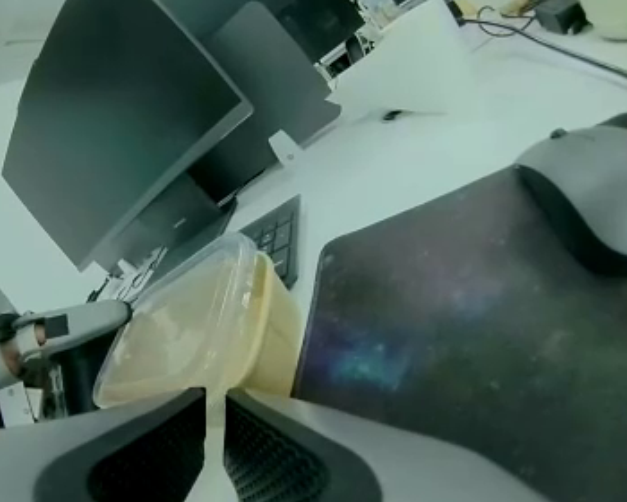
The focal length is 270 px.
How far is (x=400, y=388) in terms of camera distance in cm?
11.5

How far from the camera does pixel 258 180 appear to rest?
52.2cm

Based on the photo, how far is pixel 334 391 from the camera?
0.424ft

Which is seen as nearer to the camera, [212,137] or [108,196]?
[212,137]

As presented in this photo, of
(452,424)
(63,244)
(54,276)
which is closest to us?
(452,424)

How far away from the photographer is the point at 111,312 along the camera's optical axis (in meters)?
0.18

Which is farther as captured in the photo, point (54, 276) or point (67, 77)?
point (54, 276)

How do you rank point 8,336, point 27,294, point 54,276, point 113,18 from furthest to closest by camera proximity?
point 54,276, point 27,294, point 113,18, point 8,336

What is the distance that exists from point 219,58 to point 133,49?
6.14 inches

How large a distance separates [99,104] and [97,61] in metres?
0.06

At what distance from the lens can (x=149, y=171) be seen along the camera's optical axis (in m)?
0.33

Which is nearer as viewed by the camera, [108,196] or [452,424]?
[452,424]

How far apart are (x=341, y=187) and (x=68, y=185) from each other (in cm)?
45.4

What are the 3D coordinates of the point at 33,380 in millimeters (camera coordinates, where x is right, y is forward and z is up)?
(-226, 133, -114)

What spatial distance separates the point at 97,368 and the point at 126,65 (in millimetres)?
361

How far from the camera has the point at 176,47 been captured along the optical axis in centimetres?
24.4

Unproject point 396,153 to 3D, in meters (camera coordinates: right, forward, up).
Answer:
(0.086, 0.274, 0.096)

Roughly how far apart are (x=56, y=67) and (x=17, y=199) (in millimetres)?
1576

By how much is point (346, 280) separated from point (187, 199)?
0.37 m

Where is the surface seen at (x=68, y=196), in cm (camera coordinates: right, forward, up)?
(-43.0, 35.3, 10.8)

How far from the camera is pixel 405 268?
0.16 metres

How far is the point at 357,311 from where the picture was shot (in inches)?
6.29

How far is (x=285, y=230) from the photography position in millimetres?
252
